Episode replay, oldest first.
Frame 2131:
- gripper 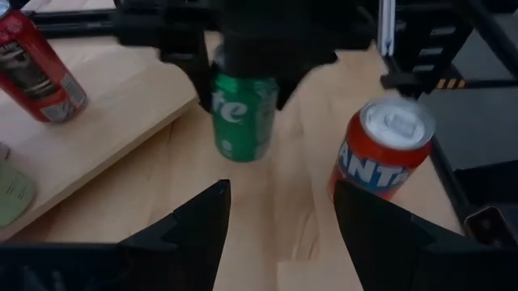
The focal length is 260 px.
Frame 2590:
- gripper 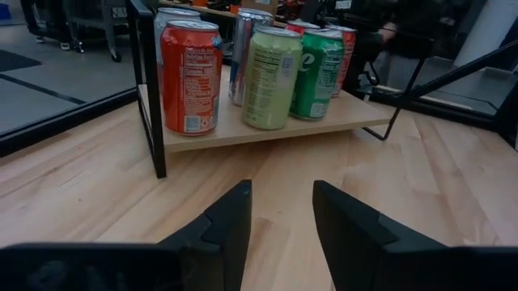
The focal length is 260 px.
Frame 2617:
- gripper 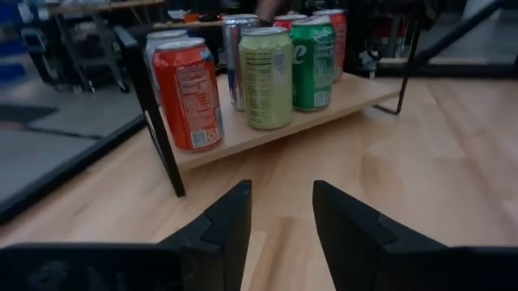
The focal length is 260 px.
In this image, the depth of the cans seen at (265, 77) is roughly 31.2 centimeters.
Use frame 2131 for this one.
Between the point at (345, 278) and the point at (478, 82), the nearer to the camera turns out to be the point at (345, 278).
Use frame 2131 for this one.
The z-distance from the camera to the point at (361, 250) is 8.5 centimeters.
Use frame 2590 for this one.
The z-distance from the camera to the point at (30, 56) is 286.2 centimeters.
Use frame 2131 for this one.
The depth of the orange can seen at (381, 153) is 19.3 centimeters.
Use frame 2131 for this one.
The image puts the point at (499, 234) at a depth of 22.3 centimeters.
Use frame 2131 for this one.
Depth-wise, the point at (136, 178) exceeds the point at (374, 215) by 24.4 centimeters.
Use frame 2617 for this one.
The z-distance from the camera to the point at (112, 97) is 309.2 centimeters.
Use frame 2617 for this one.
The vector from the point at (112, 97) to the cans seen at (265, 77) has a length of 333.8 centimeters.
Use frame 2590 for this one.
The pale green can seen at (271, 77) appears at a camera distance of 31.2 centimeters.
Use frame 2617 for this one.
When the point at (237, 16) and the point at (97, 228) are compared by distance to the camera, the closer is the point at (97, 228).
